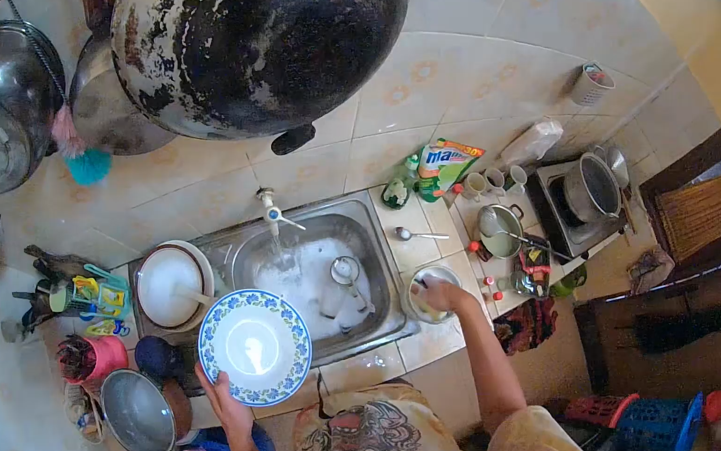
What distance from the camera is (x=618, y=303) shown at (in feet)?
4.76

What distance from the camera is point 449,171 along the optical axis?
0.73 meters

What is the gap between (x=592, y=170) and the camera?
2.634 feet

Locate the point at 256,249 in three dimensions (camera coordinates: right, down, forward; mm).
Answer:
(-298, 66, 784)

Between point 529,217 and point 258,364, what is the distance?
1014mm

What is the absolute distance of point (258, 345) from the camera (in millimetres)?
441

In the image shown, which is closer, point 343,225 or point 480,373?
point 480,373

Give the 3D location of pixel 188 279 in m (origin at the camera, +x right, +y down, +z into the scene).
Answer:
(-0.404, 0.123, 0.579)

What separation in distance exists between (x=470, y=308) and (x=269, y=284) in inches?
22.28

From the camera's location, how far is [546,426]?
0.815 feet

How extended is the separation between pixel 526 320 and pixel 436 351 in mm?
1248

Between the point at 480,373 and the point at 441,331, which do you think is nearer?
the point at 480,373

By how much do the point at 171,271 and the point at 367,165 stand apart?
21.45 inches

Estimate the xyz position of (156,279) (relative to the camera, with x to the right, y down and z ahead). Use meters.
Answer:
(-0.502, 0.127, 0.567)

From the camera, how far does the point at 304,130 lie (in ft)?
1.17

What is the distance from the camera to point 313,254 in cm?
84.9

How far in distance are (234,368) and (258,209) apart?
1.237 feet

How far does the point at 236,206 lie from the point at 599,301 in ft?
7.65

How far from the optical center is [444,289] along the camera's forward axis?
1.796 ft

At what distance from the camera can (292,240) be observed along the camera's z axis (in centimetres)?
85.0
